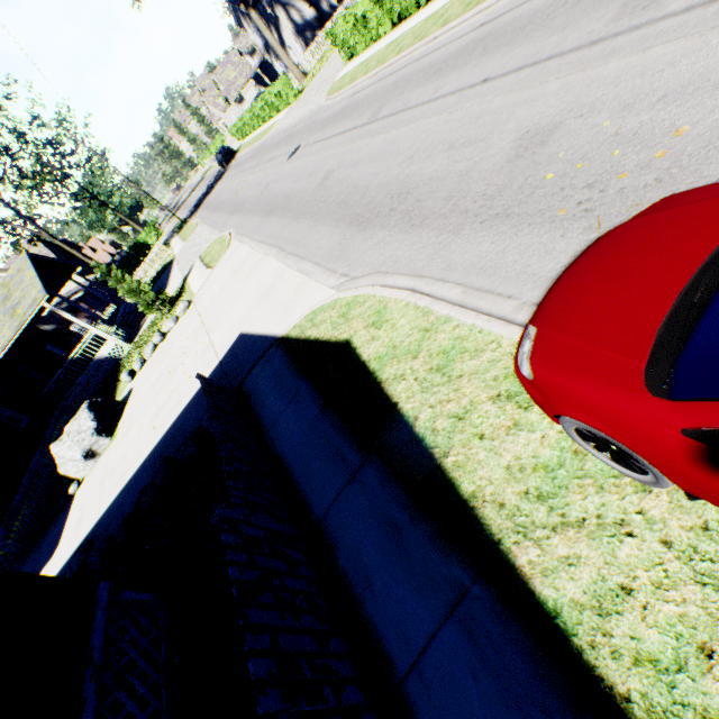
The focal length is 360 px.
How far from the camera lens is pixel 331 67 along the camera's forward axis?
83.2 feet

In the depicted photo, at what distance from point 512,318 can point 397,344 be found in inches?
61.3

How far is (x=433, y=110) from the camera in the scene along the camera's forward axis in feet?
28.9

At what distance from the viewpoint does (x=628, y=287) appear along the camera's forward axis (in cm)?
226

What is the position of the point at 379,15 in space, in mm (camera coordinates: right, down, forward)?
(934, -16358, 17078)

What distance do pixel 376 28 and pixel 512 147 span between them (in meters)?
17.3

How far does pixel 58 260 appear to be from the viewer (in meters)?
24.1

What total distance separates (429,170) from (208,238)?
1899cm

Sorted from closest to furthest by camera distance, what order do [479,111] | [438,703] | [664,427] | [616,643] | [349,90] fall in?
[664,427]
[616,643]
[438,703]
[479,111]
[349,90]

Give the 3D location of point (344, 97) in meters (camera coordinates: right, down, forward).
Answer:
(-0.72, -12.51, 17.14)

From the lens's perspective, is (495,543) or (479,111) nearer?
(495,543)

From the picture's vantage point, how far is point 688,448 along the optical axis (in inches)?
66.8

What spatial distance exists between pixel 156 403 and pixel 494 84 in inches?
490

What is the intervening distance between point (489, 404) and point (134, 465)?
10.2 metres

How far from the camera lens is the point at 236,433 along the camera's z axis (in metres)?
5.73

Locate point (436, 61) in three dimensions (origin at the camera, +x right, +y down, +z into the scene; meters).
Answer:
(2.28, -8.85, 10.67)

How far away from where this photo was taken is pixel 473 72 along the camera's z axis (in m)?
8.39

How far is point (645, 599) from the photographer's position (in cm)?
222

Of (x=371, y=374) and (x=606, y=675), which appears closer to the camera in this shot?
(x=606, y=675)

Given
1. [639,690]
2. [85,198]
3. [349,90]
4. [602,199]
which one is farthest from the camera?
[85,198]

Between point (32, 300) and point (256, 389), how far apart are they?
18590mm

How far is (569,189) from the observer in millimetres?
4531

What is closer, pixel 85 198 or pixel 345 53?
pixel 345 53
